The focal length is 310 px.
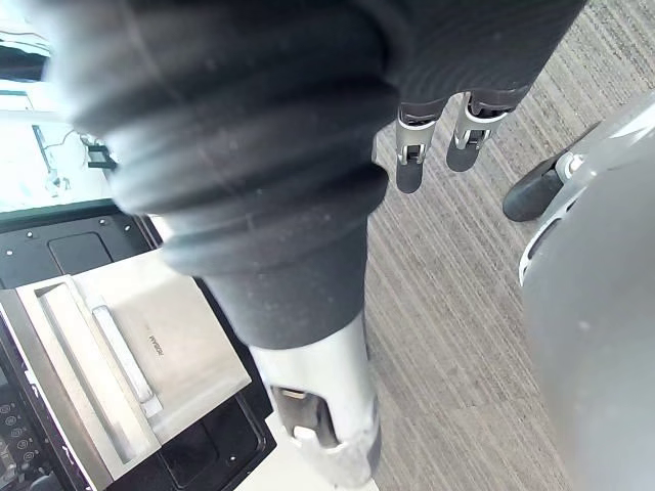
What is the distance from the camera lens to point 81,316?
0.48 meters

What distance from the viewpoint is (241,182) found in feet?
0.18

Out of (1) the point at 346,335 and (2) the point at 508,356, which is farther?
(2) the point at 508,356

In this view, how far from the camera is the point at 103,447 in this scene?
441 millimetres

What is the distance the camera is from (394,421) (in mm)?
877

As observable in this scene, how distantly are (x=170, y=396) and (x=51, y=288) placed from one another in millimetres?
251

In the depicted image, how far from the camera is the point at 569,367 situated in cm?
9.9

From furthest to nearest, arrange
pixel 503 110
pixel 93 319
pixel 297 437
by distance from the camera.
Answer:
pixel 93 319
pixel 503 110
pixel 297 437

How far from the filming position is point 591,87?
45.5 centimetres

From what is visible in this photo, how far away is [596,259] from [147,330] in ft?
1.98

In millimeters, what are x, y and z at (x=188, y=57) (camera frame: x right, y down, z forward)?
(-19, -29, 45)

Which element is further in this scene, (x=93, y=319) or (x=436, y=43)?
(x=93, y=319)

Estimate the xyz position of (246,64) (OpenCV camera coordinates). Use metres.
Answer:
(-0.011, -0.029, 0.047)

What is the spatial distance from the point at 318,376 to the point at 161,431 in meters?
0.55

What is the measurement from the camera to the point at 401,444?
2.906 feet

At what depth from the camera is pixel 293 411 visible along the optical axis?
0.08 metres

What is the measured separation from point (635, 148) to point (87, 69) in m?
0.19

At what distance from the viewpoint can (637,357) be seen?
7.8 cm

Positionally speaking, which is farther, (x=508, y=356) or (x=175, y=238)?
(x=508, y=356)

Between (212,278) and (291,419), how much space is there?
4.4 centimetres

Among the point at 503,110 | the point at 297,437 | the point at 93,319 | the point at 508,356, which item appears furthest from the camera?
the point at 508,356

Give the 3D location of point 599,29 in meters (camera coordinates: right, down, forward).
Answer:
(0.397, -0.329, 0.426)
